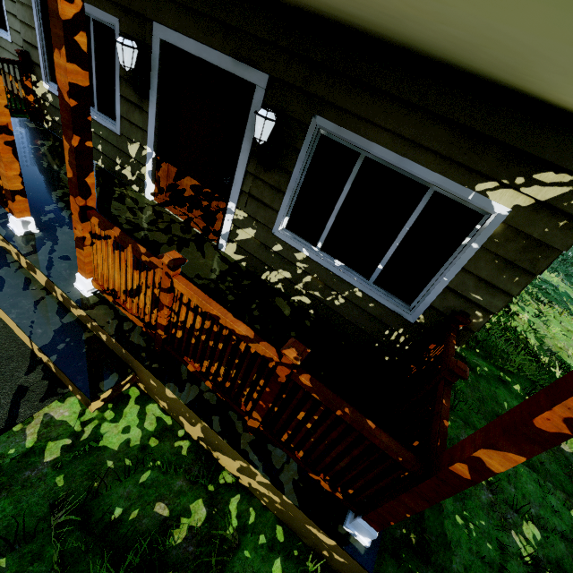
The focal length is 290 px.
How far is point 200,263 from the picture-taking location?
385 centimetres

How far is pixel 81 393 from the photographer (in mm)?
2393

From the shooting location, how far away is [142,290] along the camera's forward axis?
2.44 metres

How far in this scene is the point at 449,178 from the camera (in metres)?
2.52

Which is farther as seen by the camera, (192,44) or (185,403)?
(192,44)

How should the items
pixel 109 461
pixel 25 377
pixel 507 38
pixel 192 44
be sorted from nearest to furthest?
pixel 507 38
pixel 109 461
pixel 25 377
pixel 192 44

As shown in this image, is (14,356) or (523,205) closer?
(523,205)

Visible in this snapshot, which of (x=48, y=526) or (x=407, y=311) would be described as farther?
(x=407, y=311)

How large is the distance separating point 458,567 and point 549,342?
246 inches

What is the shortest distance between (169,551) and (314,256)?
292cm

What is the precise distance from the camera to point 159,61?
3570 mm

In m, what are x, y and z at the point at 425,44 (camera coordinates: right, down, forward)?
(0.92, -1.61, 1.90)

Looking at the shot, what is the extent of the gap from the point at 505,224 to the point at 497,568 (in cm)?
308

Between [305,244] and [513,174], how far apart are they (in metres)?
2.04

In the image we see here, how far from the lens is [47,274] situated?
2.89m

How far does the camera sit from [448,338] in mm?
2752

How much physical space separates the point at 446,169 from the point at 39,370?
159 inches

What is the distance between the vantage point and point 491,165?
234 cm

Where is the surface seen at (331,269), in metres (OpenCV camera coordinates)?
(0.55, -0.20, 3.46)

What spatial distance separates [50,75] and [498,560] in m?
8.76

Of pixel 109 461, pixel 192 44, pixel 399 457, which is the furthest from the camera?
pixel 192 44

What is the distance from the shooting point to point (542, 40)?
113 cm

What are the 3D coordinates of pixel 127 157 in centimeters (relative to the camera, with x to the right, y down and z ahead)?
(-253, -206, 455)
